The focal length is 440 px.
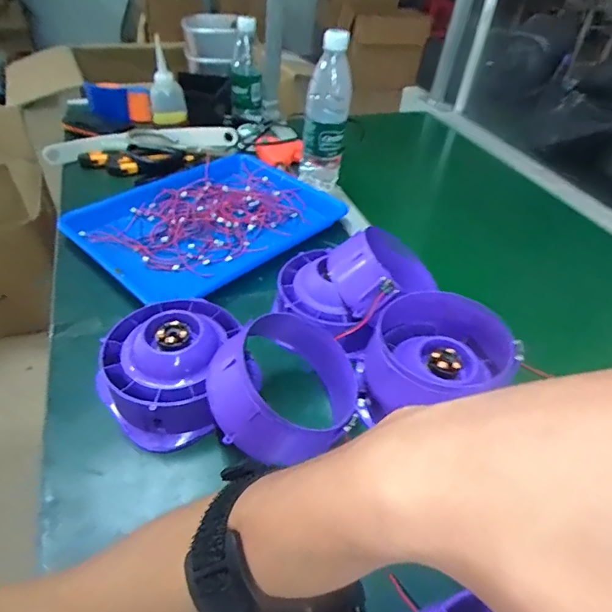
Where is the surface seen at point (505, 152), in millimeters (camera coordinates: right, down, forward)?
(418, -322, 922)

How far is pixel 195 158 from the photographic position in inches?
29.95

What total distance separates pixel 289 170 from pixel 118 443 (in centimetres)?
53.1

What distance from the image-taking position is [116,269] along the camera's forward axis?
0.513 m

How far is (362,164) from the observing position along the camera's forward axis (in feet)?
3.287

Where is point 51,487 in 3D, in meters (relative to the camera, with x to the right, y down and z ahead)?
(-0.200, 0.142, 0.345)

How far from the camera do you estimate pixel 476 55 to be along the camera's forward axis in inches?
39.52

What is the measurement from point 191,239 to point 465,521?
549 millimetres

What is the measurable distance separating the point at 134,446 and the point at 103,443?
0.027 m

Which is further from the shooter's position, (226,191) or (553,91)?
(553,91)

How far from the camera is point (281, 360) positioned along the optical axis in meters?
0.468

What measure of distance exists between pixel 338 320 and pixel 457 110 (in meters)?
0.857

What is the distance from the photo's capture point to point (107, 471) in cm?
36.8

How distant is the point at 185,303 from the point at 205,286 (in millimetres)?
93

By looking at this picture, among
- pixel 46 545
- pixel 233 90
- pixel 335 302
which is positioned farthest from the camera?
pixel 233 90

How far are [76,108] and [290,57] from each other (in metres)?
0.539

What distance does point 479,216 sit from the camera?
113.1 centimetres

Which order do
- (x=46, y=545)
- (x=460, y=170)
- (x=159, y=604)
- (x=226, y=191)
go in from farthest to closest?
(x=460, y=170) → (x=226, y=191) → (x=46, y=545) → (x=159, y=604)

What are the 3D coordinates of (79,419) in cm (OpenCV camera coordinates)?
(-20.5, 10.3, 39.8)

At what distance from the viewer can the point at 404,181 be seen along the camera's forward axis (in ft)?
3.576

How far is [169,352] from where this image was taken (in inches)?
15.13

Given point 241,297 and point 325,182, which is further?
point 325,182

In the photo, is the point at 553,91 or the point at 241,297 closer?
the point at 241,297
